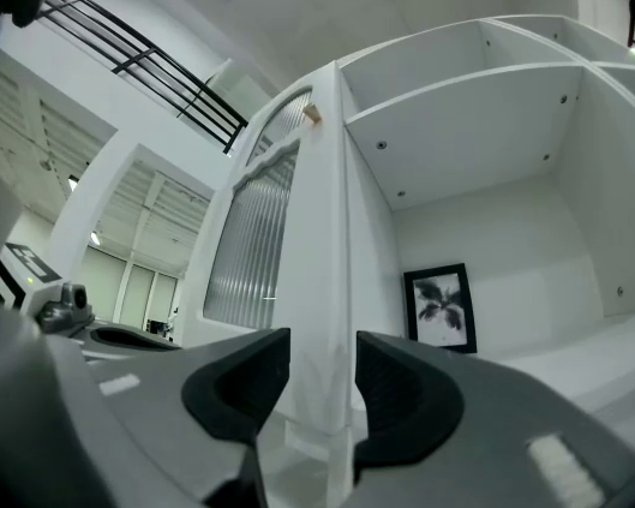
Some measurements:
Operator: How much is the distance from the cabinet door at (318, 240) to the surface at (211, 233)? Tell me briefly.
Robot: Around 26.7 cm.
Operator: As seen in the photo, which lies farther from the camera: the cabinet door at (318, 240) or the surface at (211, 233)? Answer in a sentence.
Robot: The surface at (211, 233) is more distant.
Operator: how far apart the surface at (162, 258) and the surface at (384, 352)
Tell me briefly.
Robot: Close to 537.4 cm.
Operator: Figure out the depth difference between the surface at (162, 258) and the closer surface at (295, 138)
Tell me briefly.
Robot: Just about 352.9 cm.
